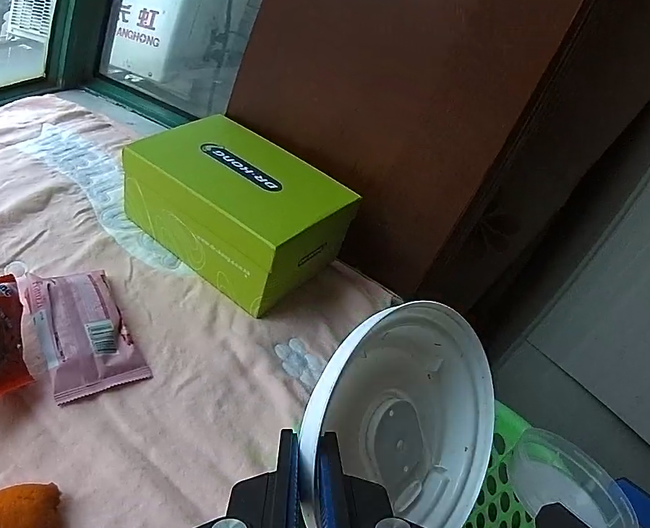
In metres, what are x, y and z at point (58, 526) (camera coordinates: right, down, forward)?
(-0.160, 0.151, 0.197)

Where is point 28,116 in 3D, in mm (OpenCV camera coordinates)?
(-469, -262, 579)

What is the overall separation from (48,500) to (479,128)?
1.499ft

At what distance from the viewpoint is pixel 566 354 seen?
66.3 centimetres

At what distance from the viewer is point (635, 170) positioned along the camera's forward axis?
21.53 inches

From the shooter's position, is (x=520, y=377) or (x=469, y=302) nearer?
(x=520, y=377)

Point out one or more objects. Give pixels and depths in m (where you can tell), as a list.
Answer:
- green basket [502, 492]
- green box [230, 210]: 0.369 m
- orange chunk [24, 513]: 0.181 m
- brown wardrobe [447, 57]: 0.383 m
- pink wrapper [89, 333]: 0.302 m
- white round lid [404, 419]: 0.160 m

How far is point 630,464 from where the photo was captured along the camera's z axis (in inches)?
25.99

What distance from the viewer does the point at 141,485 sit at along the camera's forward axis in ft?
0.790

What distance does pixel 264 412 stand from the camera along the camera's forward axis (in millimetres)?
323

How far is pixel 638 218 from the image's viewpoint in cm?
53.5

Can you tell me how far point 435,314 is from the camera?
153 mm

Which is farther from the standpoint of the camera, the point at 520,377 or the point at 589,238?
the point at 520,377

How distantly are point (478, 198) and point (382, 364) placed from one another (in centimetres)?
33.5

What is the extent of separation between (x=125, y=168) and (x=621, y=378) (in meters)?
0.793

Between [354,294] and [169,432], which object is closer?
[169,432]

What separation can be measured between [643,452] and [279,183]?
0.811 m

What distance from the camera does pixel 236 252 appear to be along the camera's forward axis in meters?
0.376
